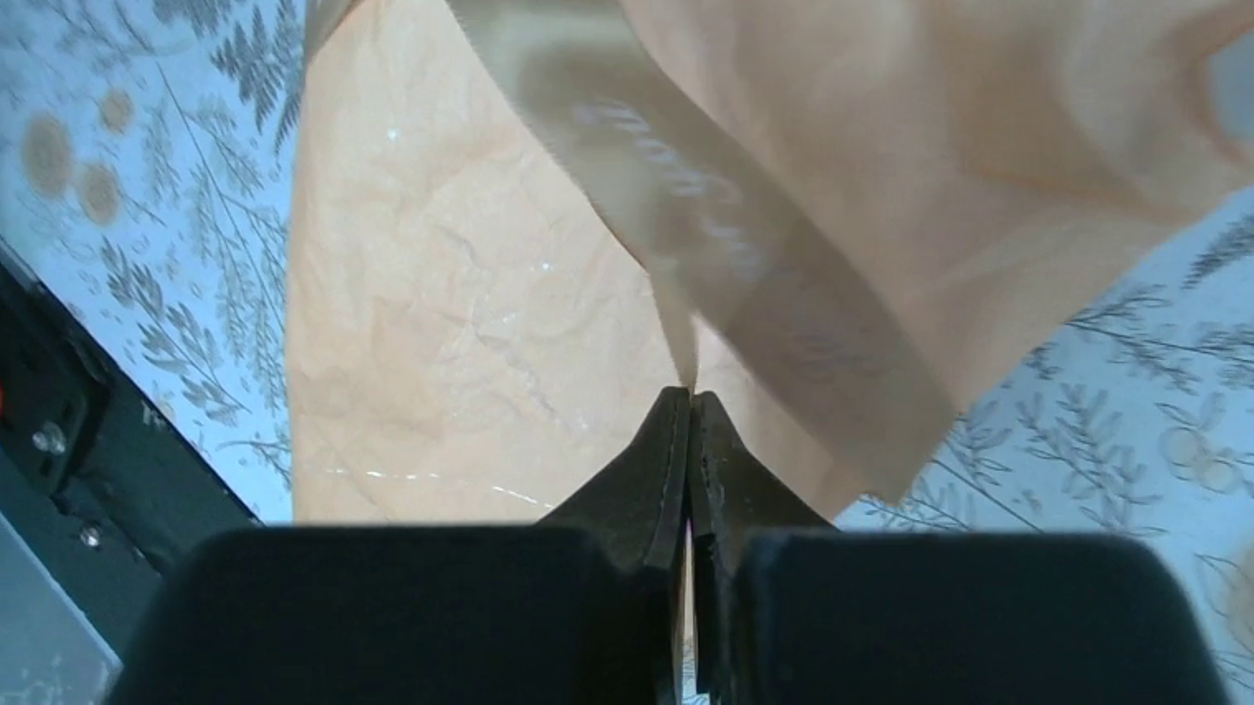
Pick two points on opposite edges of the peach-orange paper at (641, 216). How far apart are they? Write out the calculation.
Actual size ≈ 24.5 cm
Edge pixels: (292, 216), (1198, 216)
Size in pixels = 1198 − 292 = 906 px
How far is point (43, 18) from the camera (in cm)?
32.0
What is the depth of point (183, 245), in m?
0.301
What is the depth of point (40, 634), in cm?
36.1
